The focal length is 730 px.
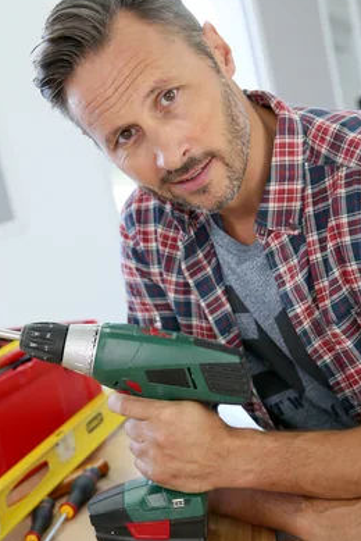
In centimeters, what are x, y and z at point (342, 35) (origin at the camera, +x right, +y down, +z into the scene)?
(112, -162, 508)

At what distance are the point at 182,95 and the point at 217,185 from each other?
0.47ft

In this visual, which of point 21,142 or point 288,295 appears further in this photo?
point 21,142

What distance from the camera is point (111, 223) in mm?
2816

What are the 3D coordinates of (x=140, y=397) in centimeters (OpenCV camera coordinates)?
(-5, 17, 101)

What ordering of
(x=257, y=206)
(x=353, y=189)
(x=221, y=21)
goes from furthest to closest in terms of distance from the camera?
(x=221, y=21)
(x=257, y=206)
(x=353, y=189)

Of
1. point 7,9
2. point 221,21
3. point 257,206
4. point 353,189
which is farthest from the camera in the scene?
point 221,21

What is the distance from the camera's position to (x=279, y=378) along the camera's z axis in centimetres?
126

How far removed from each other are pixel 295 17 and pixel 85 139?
8.00ft

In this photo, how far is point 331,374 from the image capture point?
114 centimetres

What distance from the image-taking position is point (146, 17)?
3.62ft

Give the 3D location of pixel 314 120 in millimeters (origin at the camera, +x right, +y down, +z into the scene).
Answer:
(209, -233, 1145)

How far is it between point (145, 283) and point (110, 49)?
1.50 feet

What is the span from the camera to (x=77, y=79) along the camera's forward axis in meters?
1.10

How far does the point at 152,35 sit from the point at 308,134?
0.28 m

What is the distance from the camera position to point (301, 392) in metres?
1.25

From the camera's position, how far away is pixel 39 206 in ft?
8.42

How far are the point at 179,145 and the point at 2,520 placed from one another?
64 cm

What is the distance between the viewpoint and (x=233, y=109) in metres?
1.15

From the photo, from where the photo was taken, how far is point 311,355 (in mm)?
1140

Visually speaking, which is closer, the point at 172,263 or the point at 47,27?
the point at 47,27

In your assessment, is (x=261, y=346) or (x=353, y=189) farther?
(x=261, y=346)

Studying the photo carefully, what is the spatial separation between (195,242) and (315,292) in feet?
0.86
